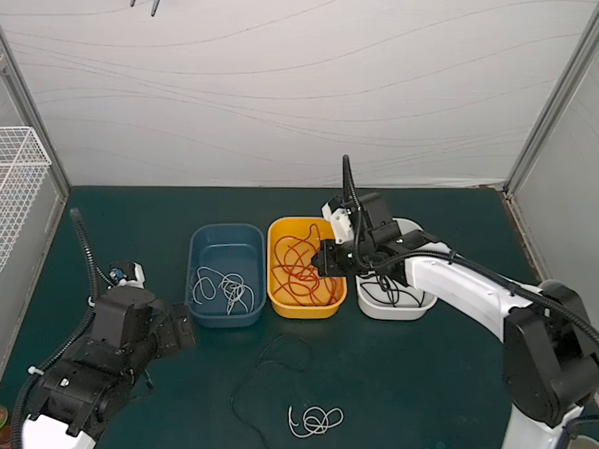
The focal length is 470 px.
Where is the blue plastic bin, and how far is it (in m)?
(226, 268), 1.062 m
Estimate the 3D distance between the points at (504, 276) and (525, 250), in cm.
63.4
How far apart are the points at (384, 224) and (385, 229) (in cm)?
0.8
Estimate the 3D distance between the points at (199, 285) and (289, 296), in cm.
19.9
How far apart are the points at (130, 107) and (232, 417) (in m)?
0.706
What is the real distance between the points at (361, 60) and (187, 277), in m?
0.580
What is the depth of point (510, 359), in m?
0.513
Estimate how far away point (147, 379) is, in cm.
66.4
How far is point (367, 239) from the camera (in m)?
0.739
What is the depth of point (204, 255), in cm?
108.7
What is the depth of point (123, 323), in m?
0.534
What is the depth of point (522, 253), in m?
1.117
